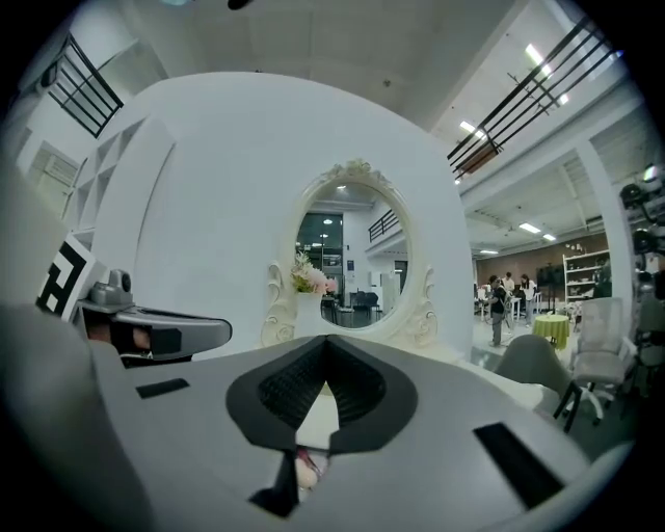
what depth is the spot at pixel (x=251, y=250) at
50.5 centimeters
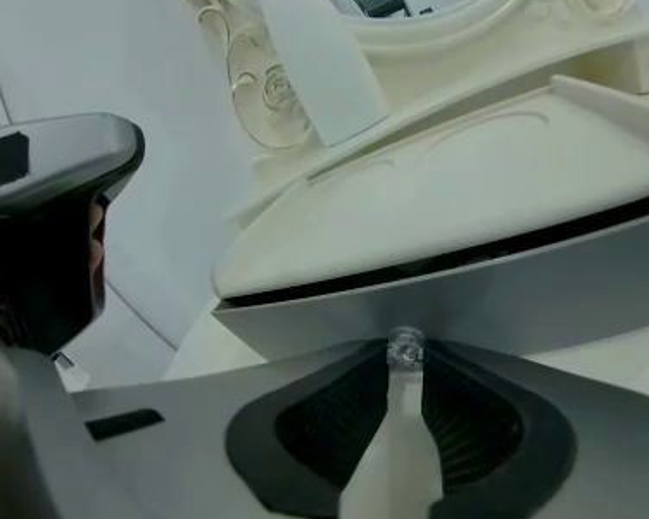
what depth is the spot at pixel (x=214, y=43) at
31.7 centimeters
